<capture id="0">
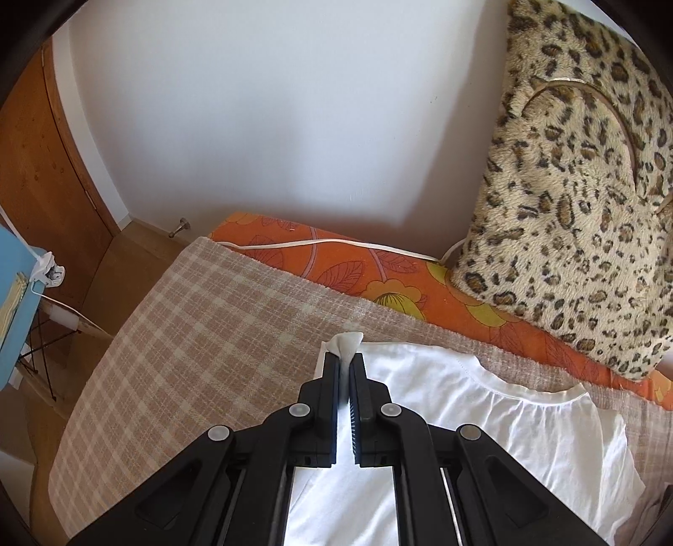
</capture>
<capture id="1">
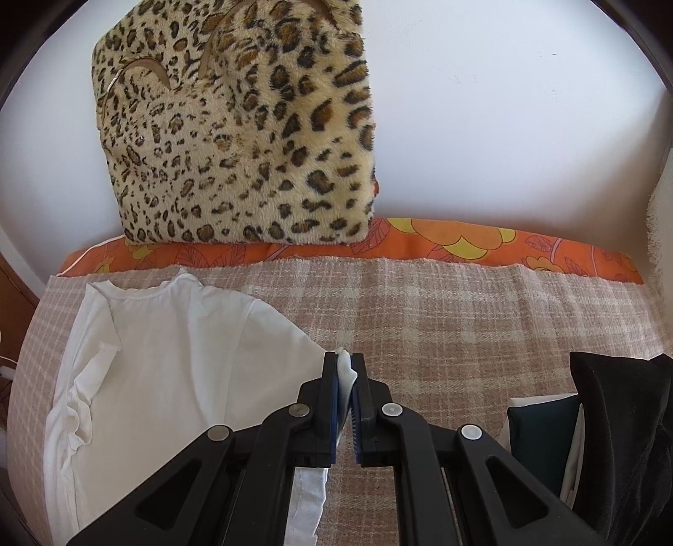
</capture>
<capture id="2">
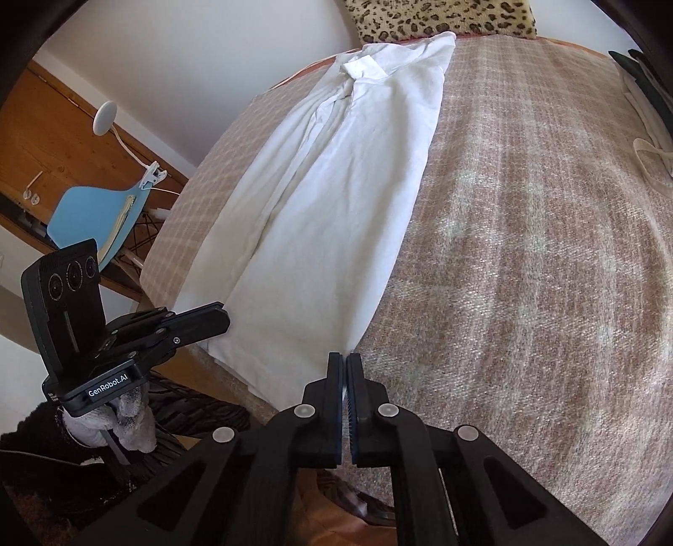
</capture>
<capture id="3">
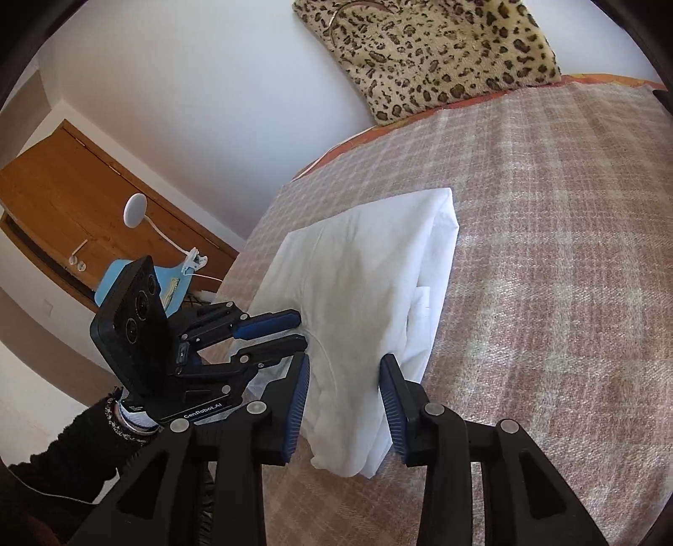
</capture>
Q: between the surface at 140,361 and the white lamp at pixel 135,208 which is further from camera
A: white lamp at pixel 135,208
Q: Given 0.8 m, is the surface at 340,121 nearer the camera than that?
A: Yes
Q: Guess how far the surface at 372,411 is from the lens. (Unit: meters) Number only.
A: 0.120
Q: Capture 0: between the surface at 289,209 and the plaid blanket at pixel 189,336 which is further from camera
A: surface at 289,209
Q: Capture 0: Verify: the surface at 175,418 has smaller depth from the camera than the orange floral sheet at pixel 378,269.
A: Yes
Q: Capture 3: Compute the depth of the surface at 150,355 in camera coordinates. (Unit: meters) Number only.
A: 0.124
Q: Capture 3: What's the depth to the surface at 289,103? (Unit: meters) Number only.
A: 0.544
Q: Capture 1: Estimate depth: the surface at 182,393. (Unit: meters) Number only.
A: 0.165
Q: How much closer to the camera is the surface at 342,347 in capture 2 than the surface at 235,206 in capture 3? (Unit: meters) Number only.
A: 1.174
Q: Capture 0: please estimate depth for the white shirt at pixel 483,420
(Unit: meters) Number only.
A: 0.187
